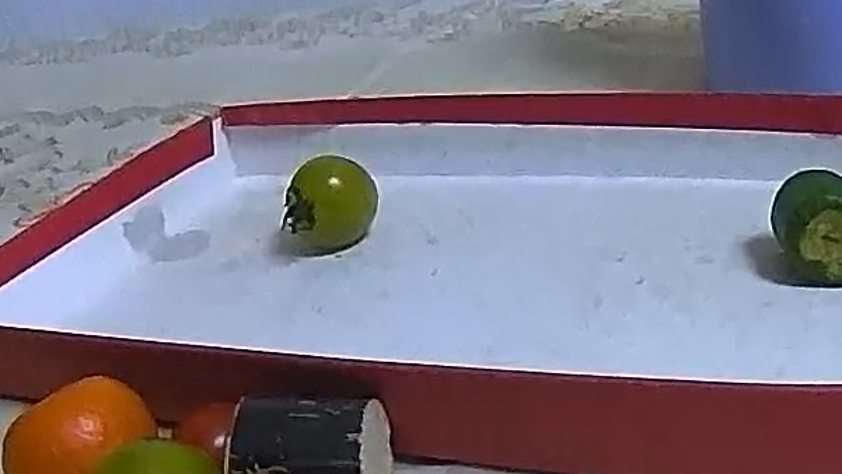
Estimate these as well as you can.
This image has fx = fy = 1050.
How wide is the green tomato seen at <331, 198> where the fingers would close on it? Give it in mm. 34 millimetres
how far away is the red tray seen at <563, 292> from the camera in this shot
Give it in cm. 34 centimetres
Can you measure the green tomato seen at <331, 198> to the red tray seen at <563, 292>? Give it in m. 0.10 metres
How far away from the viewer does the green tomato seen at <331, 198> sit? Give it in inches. 15 inches
